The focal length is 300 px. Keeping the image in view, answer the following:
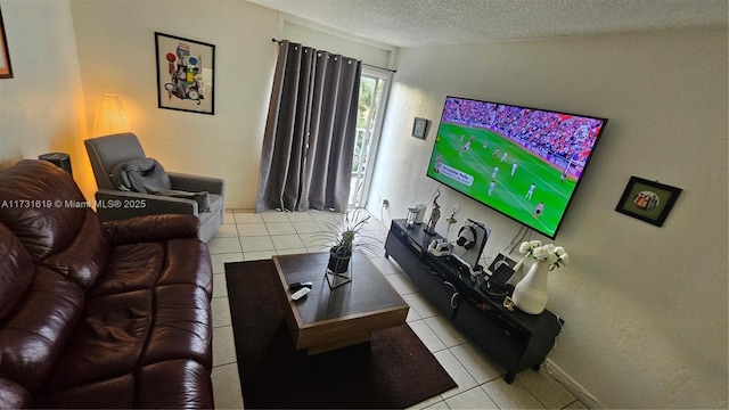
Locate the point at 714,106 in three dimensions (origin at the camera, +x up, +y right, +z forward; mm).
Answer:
(476, 1693, 1437)

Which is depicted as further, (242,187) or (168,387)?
(242,187)

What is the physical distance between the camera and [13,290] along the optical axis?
1.14m

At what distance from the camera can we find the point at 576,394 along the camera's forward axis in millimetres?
1904

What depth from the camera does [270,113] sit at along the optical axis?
131 inches

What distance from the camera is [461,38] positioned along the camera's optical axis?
2633 mm

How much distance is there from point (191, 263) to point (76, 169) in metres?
1.86

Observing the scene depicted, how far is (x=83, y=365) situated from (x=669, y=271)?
8.82ft

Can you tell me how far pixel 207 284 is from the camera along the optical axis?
1.69 metres

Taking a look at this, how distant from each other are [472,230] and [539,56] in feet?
4.54

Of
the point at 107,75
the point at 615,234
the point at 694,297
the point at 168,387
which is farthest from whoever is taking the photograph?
the point at 107,75

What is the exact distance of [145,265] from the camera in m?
1.69

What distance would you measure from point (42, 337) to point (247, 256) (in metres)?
1.65

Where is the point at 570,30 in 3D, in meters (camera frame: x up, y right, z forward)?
(1.12, 1.31, 1.90)

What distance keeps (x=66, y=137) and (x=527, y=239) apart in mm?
3767

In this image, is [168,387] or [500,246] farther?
[500,246]

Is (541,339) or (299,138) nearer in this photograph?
(541,339)

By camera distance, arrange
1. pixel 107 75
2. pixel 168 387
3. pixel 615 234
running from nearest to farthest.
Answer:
1. pixel 168 387
2. pixel 615 234
3. pixel 107 75

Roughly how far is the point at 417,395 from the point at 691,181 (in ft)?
5.98

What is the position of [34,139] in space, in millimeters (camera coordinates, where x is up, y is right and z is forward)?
(447, -2250, 2027)

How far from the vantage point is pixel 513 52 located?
2379 mm

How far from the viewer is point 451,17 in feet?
6.98

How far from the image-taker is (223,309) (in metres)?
2.07
